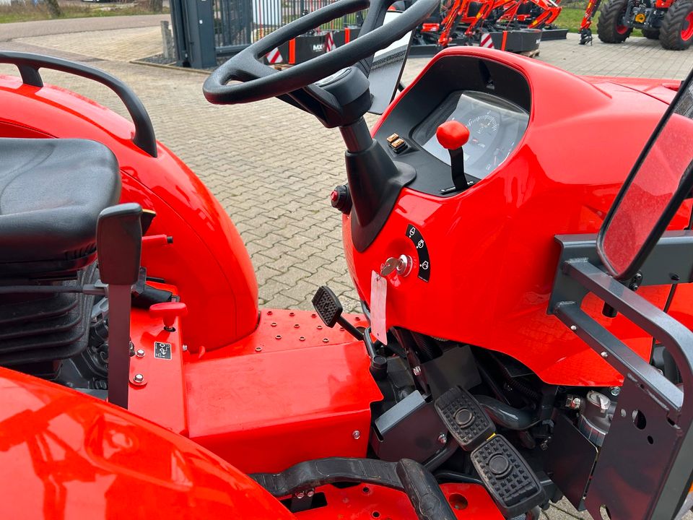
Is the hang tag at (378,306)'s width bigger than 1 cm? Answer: Yes.
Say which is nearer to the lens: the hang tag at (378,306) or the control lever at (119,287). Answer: The control lever.
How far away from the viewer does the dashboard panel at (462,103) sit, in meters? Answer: 1.571 m.
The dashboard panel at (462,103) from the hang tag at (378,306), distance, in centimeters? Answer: 37.6 cm.
